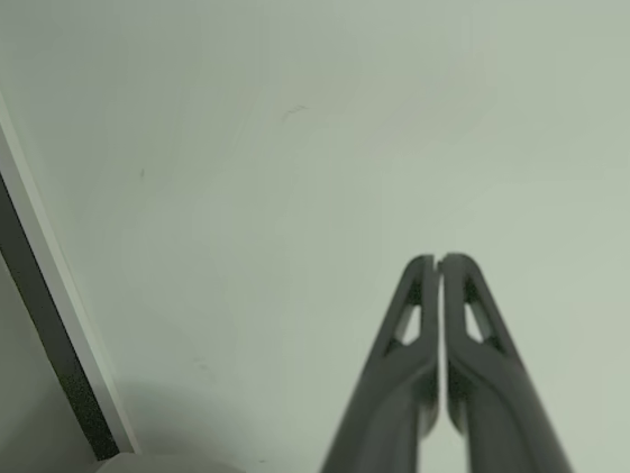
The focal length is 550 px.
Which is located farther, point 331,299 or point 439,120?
point 331,299

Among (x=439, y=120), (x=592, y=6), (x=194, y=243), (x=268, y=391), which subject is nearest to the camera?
(x=592, y=6)

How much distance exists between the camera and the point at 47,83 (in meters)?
0.616

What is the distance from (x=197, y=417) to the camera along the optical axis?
0.854 m

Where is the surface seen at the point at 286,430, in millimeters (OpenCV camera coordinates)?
(-39, 286, 833)

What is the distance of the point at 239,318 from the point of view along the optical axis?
0.737 meters

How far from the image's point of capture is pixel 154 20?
556 millimetres

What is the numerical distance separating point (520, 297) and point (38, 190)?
57.7 cm

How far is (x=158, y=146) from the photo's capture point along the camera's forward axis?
627 mm

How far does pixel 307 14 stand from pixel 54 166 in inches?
13.44

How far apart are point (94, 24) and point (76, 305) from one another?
0.367 m

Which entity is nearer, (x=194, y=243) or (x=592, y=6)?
(x=592, y=6)

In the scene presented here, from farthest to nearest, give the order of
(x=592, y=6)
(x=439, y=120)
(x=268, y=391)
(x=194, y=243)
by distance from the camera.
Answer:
(x=268, y=391) → (x=194, y=243) → (x=439, y=120) → (x=592, y=6)

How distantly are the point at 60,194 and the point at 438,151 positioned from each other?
1.430 ft

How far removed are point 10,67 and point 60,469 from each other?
0.555m

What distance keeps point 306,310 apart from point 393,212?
0.597ft

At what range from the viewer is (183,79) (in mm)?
581

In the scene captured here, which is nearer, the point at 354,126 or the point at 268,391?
the point at 354,126

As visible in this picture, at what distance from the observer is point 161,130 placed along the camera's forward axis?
0.618 meters

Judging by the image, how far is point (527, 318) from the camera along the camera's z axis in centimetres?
65.1

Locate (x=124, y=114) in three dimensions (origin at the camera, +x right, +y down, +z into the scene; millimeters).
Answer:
(-195, -128, 616)

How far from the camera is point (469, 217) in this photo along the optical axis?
596 mm

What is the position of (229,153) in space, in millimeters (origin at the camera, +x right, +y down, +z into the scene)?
(-88, -89, 614)
